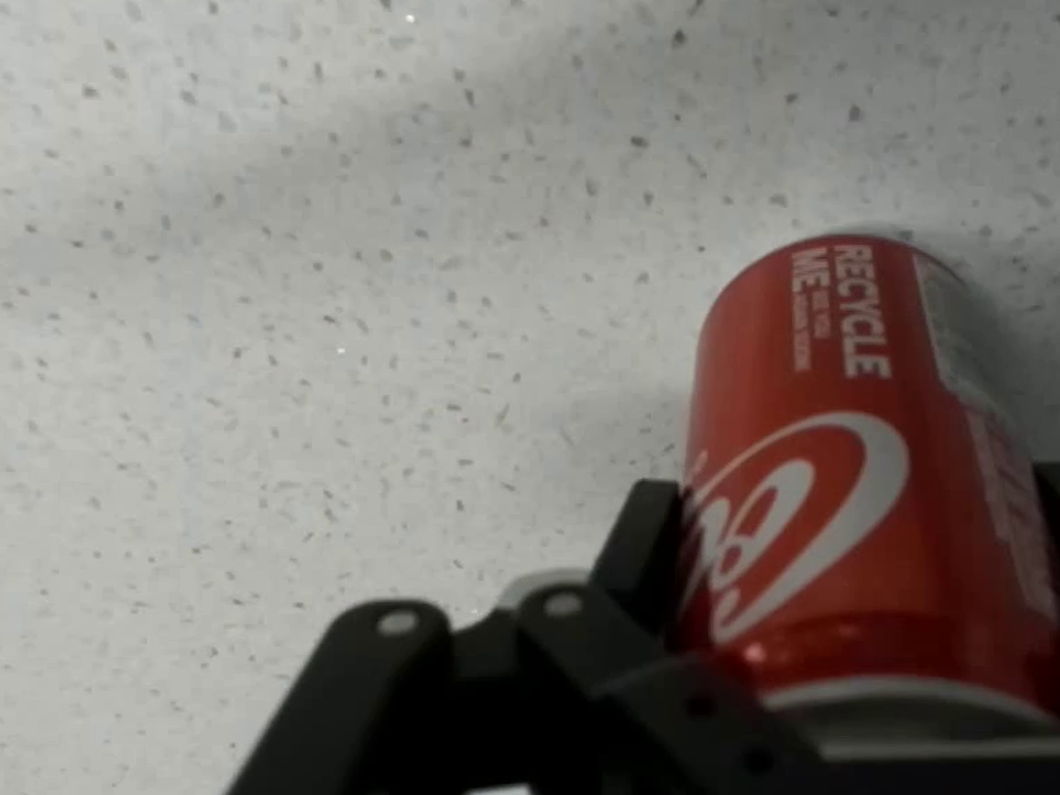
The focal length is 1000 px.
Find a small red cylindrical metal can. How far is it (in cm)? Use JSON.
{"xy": [869, 604], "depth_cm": 11.9}
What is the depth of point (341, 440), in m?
0.24
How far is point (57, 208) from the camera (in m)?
0.21
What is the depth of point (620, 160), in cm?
18.7
